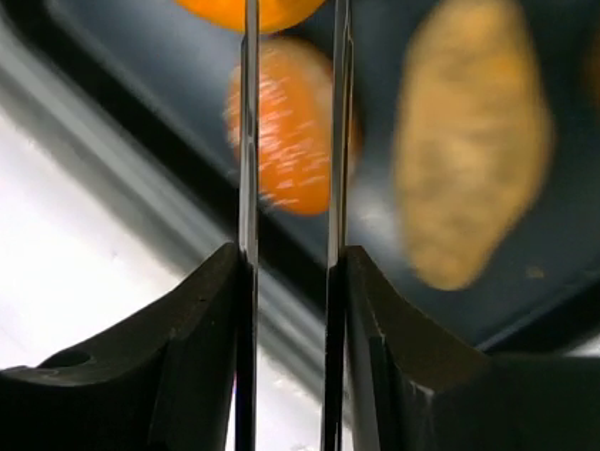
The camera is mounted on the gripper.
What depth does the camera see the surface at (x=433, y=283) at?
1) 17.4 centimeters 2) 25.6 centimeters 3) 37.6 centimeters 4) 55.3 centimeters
2
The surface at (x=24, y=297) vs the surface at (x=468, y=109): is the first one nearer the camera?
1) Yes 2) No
2
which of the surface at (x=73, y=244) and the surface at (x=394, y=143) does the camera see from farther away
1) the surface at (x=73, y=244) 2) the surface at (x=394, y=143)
1
